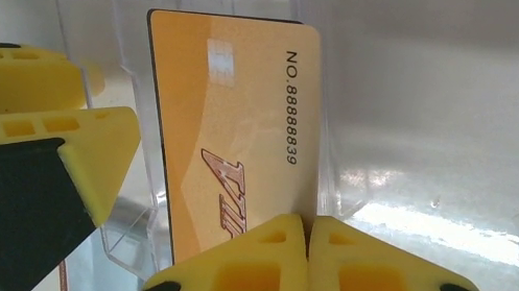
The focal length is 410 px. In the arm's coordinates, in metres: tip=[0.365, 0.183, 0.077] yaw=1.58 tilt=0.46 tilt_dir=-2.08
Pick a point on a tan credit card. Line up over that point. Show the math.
Tan credit card: pixel (237, 79)
Where the gripper would land: (378, 144)
Gap right in the picture ~ -0.022 m
Gap up in the picture ~ 0.034 m
Picture right, in the arm's axes = (cos(yaw), sin(yaw)) = (cos(1.58), sin(1.58)) = (-0.009, 1.000)
Picture up, in the arm's axes = (-sin(yaw), cos(yaw)) = (-1.000, -0.009)
Move = gap right * picture right + gap up * picture up = -0.022 * (-0.009, 1.000) + 0.034 * (-1.000, -0.009) = (-0.034, -0.022) m
New position = tip + move = (0.365, 0.183) + (-0.034, -0.022) = (0.331, 0.161) m
Distance to move = sqrt((-0.034)**2 + (-0.022)**2) = 0.040 m
Lined up before moving (within 0.02 m)? 0.040 >= 0.02, so no
